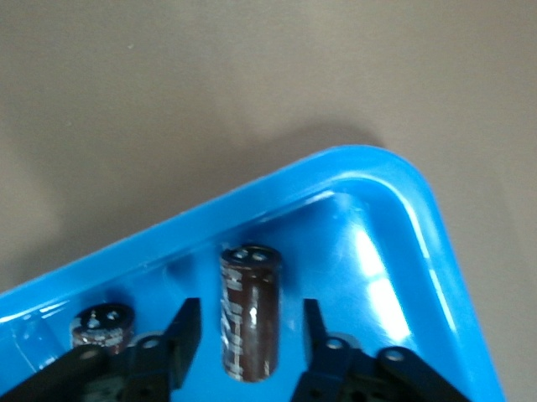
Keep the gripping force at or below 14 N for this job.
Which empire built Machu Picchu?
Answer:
The Inca Empire
Robot, how far are your fingertips from the brown electrolytic capacitor at pixel (250,314) (cm)?
Answer:
1.7 centimetres
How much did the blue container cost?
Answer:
I can't tell its price from the photo.
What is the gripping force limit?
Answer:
14 N
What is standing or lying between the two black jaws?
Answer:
It is a dark brown cylindrical capacitor with pale printing on its side.
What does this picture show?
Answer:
A black gripper reaches over a shiny blue plastic tray holding two dark cylindrical capacitors, on a plain beige surface.
